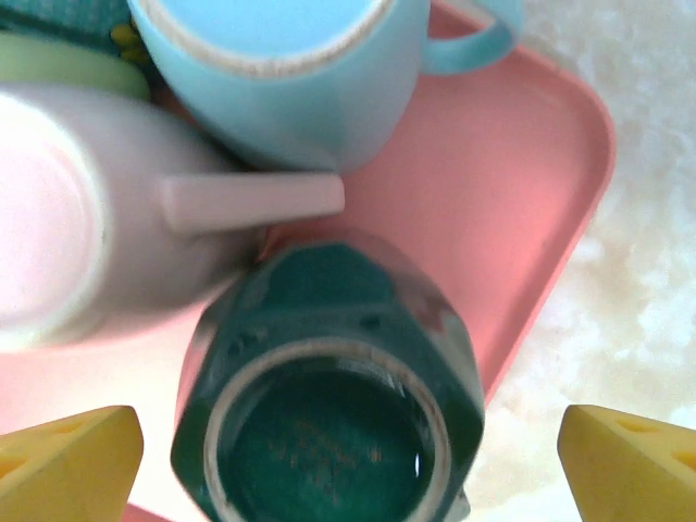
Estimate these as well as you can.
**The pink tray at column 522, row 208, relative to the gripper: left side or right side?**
right

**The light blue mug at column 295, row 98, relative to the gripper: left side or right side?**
left

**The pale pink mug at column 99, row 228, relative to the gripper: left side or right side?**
left

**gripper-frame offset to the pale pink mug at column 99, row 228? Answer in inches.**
2.0 in to the left / 1.7 in up / 0.4 in forward

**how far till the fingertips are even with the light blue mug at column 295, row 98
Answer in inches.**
approx. 1.0 in

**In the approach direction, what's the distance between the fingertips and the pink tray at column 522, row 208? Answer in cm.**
approx. 11.2 cm

